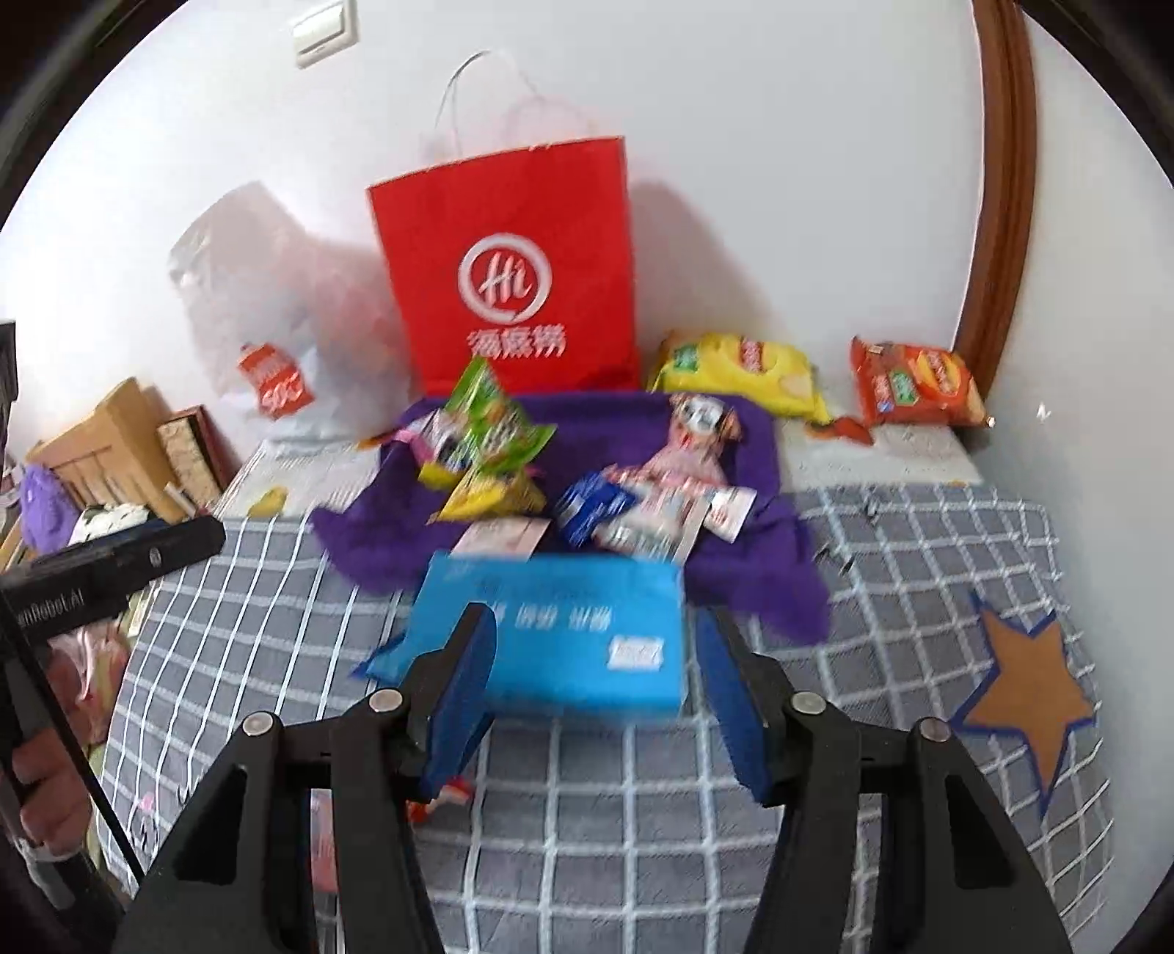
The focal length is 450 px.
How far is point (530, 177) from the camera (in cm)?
29.0
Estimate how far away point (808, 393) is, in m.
0.421
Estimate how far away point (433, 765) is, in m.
0.066
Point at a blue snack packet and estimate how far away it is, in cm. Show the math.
Location: (593, 498)
Edge pixels: (559, 529), (616, 484)
Size in the image = sqrt((616 - 559)**2 + (529 - 484)**2) = 73 px
Actual size ~ 5.4 cm
Depth = focal length * actual size / size in the image = 450 * 5.4 / 73 = 33.3 cm
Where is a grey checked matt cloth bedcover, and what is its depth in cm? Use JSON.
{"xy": [596, 836], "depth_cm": 19.5}
